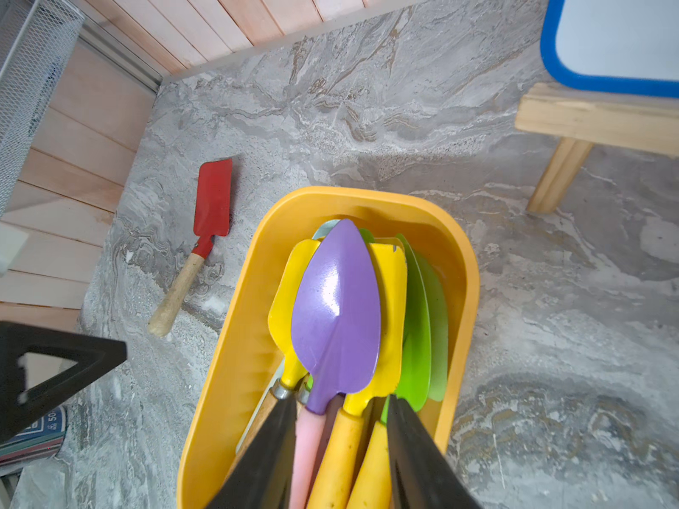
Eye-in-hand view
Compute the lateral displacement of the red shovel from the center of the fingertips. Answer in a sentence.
The lateral shift required before the jaws line up with the red shovel is 16.5 cm to the left.
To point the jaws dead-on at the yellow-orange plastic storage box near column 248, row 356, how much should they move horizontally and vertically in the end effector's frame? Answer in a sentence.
To center the yellow-orange plastic storage box near column 248, row 356 on the tool axis, the gripper moves 7.9 cm to the left and 8.7 cm down.
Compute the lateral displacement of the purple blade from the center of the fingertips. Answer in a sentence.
The lateral shift required before the jaws line up with the purple blade is 0.6 cm to the left.
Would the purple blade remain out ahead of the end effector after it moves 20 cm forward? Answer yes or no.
No
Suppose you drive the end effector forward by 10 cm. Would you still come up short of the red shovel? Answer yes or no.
Yes
